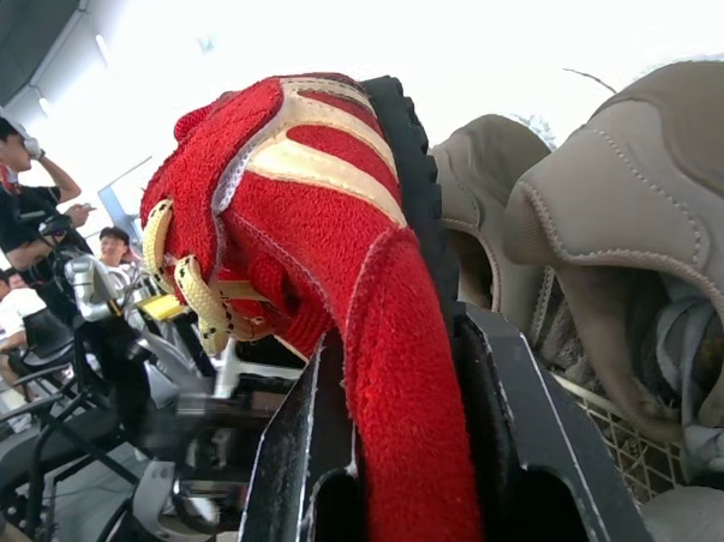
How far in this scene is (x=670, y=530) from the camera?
114 millimetres

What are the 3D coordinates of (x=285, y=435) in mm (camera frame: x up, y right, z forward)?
(-22, -10, 63)

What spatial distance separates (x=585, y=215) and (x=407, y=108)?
55 mm

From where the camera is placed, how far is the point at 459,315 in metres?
0.08

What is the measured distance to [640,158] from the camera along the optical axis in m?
0.12

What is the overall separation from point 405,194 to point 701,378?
117 millimetres

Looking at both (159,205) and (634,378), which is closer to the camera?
(159,205)

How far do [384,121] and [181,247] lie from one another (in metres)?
0.06

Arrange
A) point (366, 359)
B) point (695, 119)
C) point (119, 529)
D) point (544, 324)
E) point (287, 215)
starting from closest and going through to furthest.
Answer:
point (366, 359), point (287, 215), point (695, 119), point (544, 324), point (119, 529)

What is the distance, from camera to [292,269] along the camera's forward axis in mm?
81

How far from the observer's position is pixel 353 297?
6.3 cm

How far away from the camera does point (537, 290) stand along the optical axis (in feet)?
0.66

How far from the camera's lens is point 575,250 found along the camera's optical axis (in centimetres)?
12.8

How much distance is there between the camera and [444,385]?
6.1cm

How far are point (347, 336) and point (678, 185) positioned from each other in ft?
0.33

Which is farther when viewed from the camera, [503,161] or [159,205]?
[503,161]

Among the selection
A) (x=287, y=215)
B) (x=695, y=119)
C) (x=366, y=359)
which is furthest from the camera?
(x=695, y=119)

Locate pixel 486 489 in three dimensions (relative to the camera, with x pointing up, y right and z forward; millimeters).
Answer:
(-27, 15, 58)

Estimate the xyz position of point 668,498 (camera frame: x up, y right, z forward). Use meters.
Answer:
(-0.062, 0.084, 0.127)

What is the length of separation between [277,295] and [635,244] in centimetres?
9.3

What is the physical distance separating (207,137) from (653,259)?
0.366 feet

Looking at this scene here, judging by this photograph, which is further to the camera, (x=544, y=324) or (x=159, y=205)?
(x=544, y=324)

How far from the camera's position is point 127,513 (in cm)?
29.7
